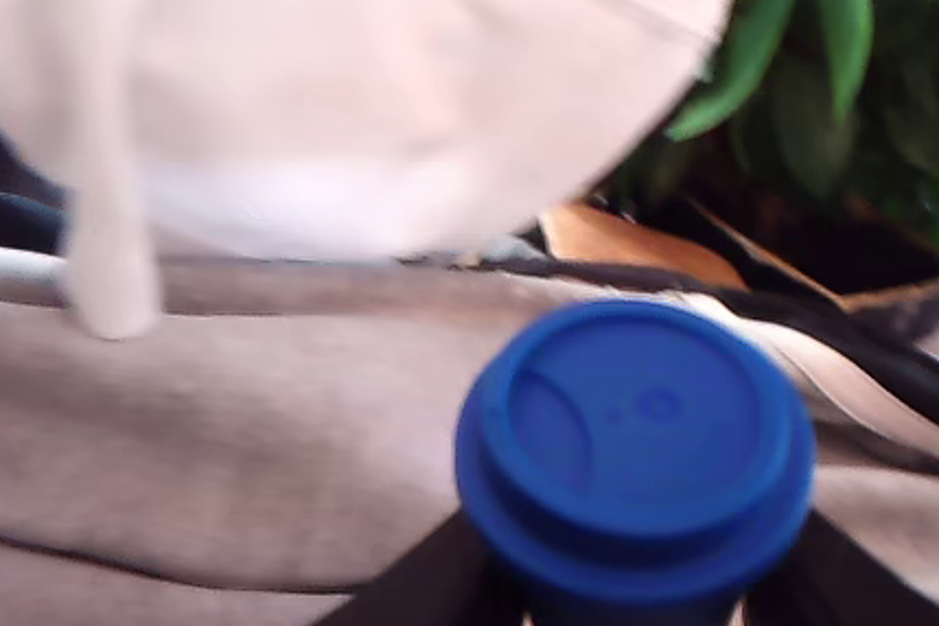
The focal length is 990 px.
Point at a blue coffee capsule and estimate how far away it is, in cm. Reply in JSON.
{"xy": [635, 467], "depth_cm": 8.8}
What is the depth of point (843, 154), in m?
0.413
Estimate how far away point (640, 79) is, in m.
0.302
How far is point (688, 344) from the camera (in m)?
0.097
